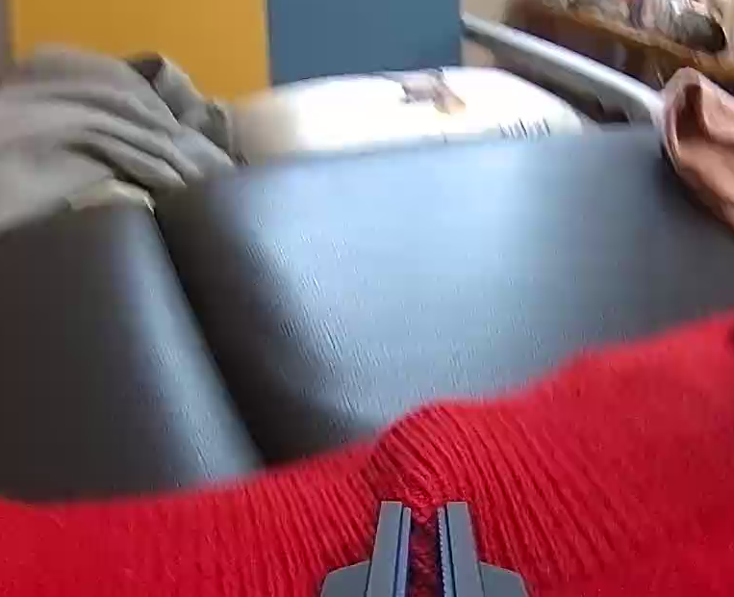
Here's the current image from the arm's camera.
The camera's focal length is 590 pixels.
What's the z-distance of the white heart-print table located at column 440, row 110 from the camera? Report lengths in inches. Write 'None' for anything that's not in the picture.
None
